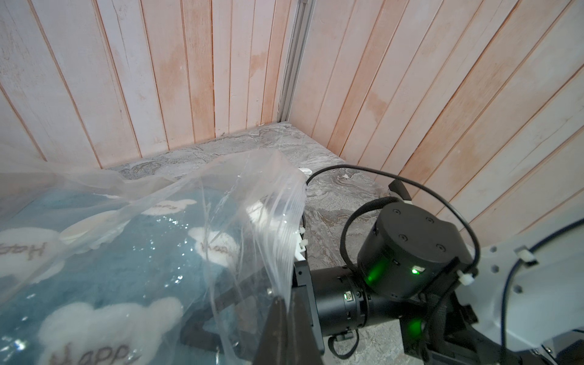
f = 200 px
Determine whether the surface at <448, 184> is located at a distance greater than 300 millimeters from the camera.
yes
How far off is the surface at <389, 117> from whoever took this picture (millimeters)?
537 millimeters
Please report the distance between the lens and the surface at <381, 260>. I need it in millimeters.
153 millimeters
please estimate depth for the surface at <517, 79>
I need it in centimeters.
37.4 centimeters
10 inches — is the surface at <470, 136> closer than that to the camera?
no
